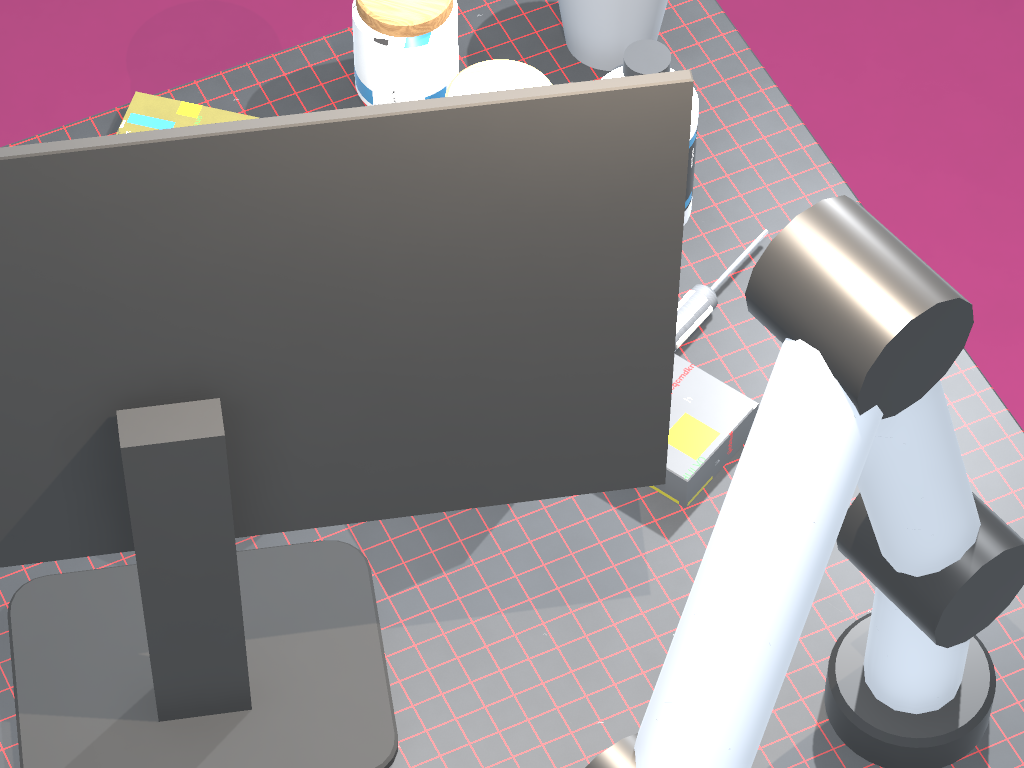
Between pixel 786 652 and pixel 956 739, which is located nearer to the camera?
pixel 786 652

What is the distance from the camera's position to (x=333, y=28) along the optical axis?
3.417 meters

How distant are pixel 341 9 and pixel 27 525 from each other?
1596 millimetres

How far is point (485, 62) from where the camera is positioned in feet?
7.349

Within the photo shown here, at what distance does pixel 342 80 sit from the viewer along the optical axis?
2.357m

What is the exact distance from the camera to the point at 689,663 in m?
1.662

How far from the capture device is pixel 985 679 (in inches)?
79.72

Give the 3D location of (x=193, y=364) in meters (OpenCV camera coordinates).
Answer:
(-0.167, -0.010, 1.816)

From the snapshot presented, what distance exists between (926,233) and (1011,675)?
123.8cm

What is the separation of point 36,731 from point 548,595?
1.043 ft

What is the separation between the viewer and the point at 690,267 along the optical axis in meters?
2.259

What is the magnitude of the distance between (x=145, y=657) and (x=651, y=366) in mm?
385

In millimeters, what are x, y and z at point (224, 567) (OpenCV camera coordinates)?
(-159, 102, 1920)

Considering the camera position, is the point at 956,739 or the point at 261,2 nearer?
the point at 956,739

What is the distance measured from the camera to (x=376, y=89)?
2.314 metres

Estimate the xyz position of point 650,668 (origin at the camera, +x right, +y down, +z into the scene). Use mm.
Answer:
(83, 170, 2070)

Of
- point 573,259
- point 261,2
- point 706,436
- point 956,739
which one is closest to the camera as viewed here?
point 573,259

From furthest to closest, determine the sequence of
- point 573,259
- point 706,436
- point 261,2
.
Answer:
point 261,2 → point 706,436 → point 573,259

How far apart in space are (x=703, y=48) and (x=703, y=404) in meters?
0.330

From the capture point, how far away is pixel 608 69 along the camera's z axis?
2.363 m

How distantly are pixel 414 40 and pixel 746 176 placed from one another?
0.784 feet

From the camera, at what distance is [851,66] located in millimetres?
3391

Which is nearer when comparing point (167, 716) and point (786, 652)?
point (786, 652)
